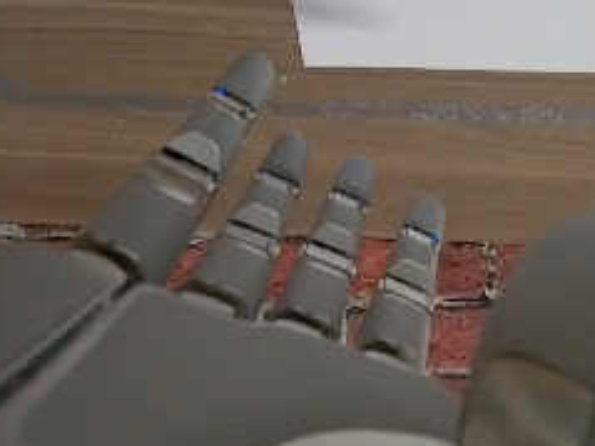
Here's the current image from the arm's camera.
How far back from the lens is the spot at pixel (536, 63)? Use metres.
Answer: 0.294
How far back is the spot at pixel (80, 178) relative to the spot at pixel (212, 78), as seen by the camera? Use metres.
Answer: 0.166
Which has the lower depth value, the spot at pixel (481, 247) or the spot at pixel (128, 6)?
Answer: spot at pixel (128, 6)
